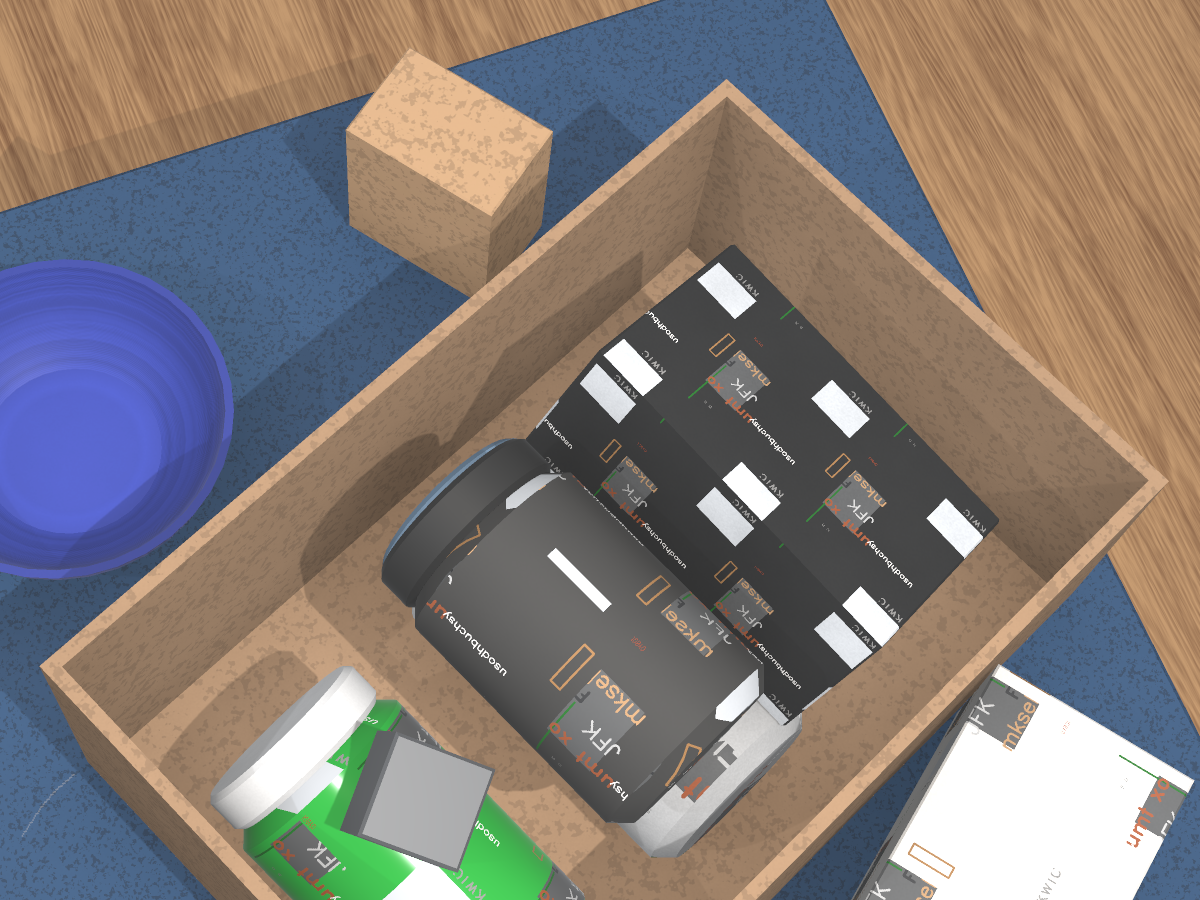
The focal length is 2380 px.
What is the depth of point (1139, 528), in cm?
177.4
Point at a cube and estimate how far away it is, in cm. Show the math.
Position in the image: (417, 799)
Edges: (360, 778), (476, 820)
Size in the image = sqrt((476 - 360)^2 + (820 - 778)^2) = 123 px
Actual size ≈ 3.9 cm
Distance = focal length * actual size / size in the image = 2380 * 3.9 / 123 = 75.5 cm
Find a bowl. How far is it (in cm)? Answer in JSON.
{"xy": [102, 417], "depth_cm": 87.2}
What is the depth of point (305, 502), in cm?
78.4
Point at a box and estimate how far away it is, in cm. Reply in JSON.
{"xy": [446, 173], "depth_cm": 83.8}
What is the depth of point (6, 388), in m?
0.87
